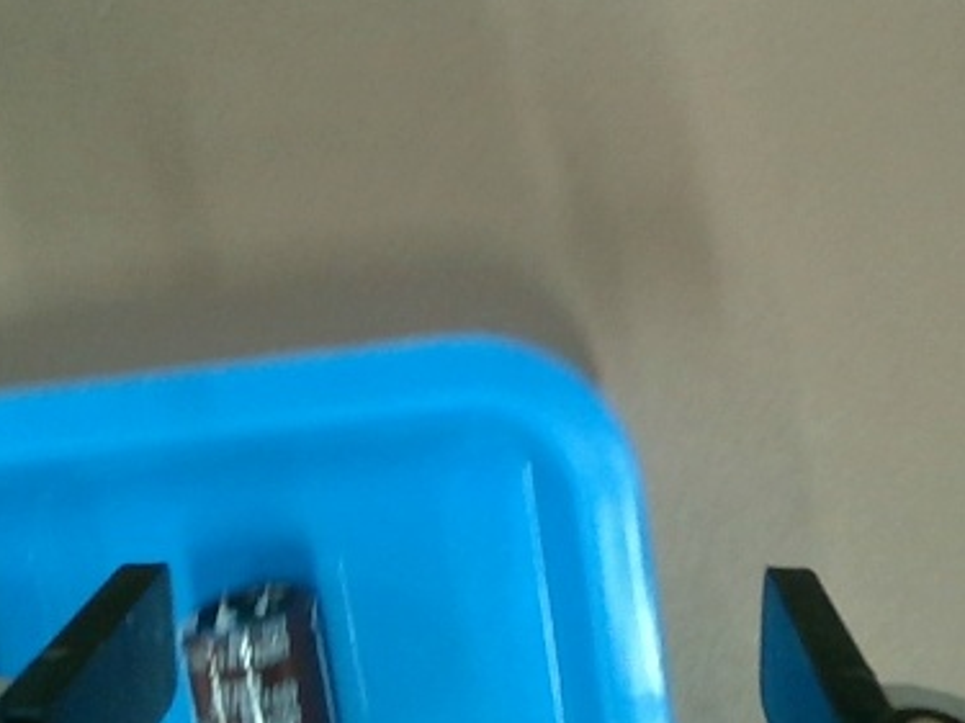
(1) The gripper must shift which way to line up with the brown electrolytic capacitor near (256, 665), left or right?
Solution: left
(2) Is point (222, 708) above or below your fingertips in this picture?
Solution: below
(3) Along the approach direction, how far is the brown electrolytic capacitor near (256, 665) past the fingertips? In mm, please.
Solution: about 41 millimeters
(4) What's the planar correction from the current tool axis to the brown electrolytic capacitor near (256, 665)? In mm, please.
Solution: left 47 millimeters; down 29 millimeters
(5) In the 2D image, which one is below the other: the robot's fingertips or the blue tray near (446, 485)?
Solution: the robot's fingertips
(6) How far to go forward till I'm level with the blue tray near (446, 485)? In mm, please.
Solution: about 72 millimeters
